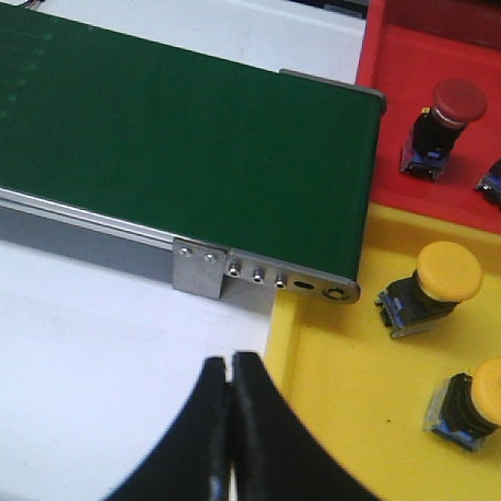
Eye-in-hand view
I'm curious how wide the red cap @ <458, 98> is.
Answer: 3.6 cm
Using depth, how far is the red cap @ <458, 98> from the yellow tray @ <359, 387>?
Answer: 20.7 cm
